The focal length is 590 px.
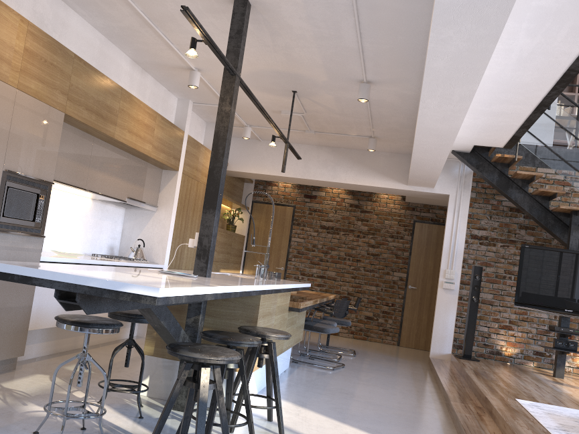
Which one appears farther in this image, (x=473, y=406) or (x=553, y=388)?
(x=553, y=388)

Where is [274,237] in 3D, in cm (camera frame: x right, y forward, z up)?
(-27, 1048, -36)

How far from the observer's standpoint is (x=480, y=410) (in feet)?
16.3

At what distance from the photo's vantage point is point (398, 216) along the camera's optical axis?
400 inches

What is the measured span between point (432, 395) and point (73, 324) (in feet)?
13.3

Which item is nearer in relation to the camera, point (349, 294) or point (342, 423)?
point (342, 423)

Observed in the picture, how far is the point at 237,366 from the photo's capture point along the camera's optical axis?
3.31 meters

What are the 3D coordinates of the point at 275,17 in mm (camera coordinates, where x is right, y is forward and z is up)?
(-107, 4405, 1478)

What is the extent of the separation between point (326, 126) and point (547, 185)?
124 inches

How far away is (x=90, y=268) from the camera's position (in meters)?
2.97

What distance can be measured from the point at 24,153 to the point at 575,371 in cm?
713

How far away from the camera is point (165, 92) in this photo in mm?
6740

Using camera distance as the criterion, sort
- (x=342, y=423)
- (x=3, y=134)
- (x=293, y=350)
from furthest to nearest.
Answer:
(x=293, y=350), (x=342, y=423), (x=3, y=134)

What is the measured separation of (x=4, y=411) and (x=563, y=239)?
262 inches

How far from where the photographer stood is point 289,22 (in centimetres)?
447

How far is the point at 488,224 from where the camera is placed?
26.9 feet

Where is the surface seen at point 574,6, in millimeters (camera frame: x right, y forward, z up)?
(1731, 3683, 1280)

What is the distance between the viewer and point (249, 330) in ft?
12.3

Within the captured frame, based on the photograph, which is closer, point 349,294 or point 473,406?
point 473,406

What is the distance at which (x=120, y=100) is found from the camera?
5.42m

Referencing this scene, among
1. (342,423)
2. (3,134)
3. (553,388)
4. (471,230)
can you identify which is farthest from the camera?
(471,230)

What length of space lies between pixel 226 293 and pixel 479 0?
6.37ft

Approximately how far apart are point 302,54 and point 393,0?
132cm
